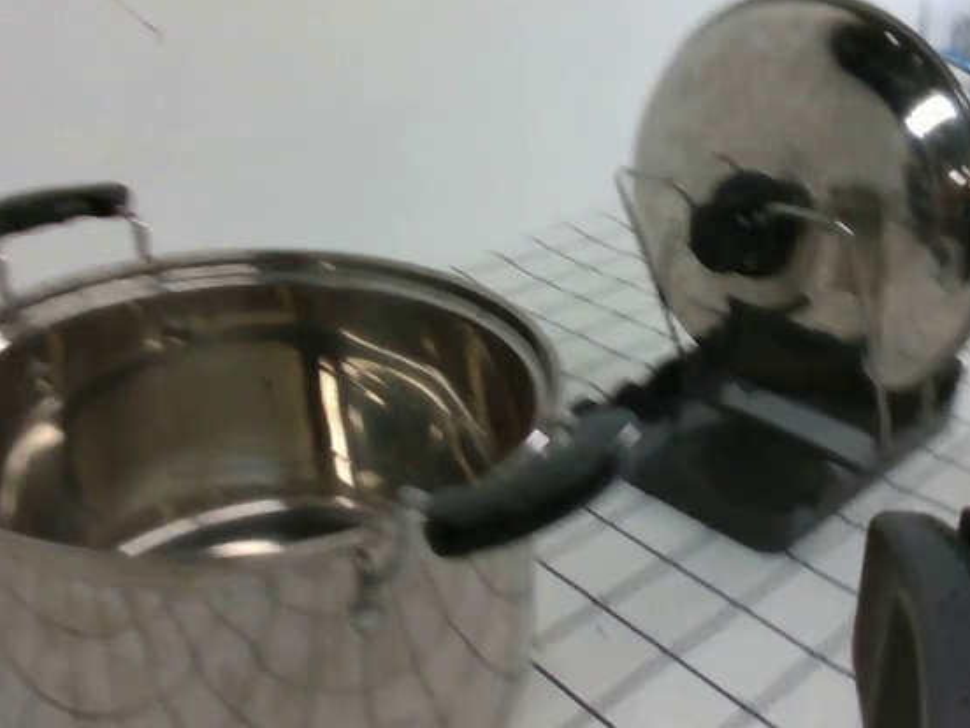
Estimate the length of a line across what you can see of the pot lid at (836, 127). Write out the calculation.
True size ≈ 16.0 cm
Edges: (785, 320), (869, 5)
Apparent size = sqrt((869 - 785)^2 + (320 - 5)^2) = 326 px
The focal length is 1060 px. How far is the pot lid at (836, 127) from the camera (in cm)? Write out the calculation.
Distance = focal length * true size / apparent size = 1060 * 16.0 / 326 = 52.0 cm
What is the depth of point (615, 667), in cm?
43.5
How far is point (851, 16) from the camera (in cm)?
50.4
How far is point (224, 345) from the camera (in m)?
0.476
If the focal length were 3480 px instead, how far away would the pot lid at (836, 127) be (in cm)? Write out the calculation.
Distance = focal length * true size / apparent size = 3480 * 16.0 / 326 = 170.8 cm
